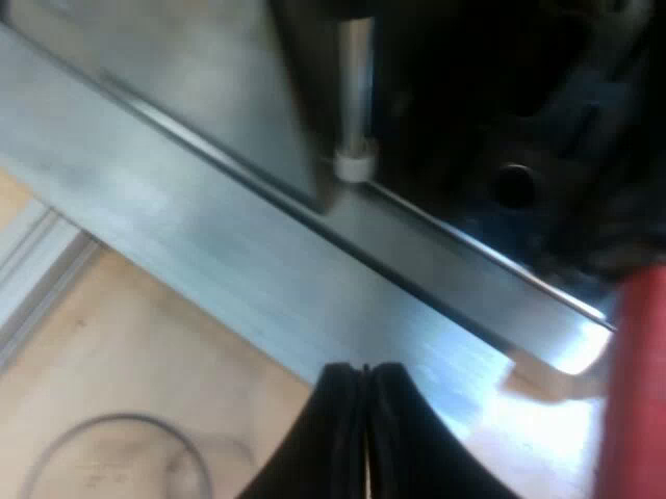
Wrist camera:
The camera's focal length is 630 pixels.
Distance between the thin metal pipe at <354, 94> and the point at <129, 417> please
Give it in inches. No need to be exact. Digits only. 7
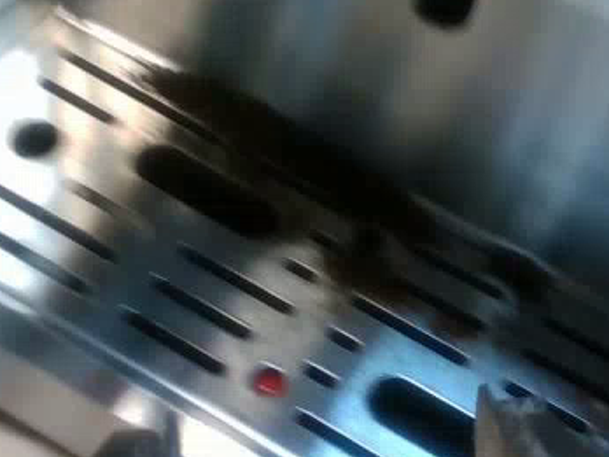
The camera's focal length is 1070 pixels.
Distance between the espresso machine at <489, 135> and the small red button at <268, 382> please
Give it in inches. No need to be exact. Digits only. 4
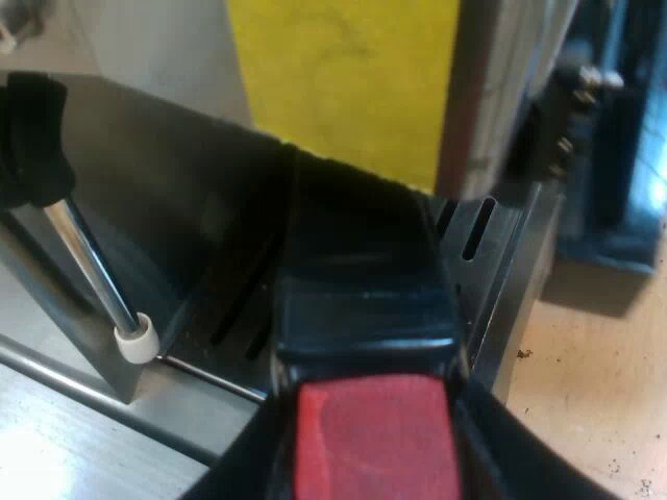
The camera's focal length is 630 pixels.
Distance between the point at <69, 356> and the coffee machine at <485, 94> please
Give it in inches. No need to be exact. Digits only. 9
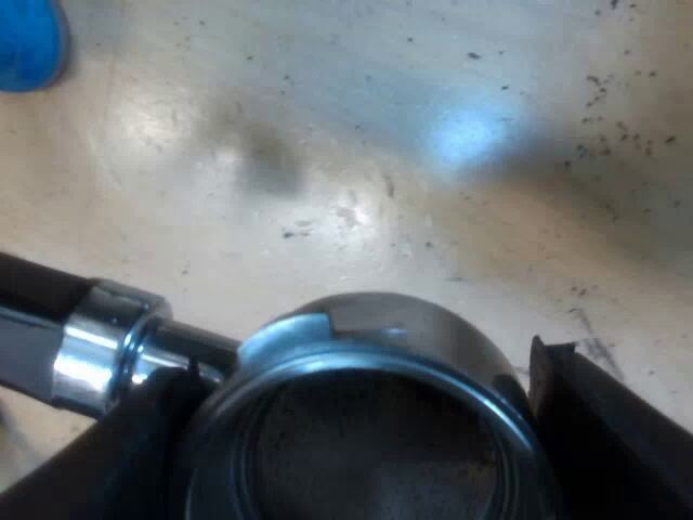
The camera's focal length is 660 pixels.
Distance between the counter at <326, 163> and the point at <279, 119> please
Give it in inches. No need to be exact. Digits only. 1
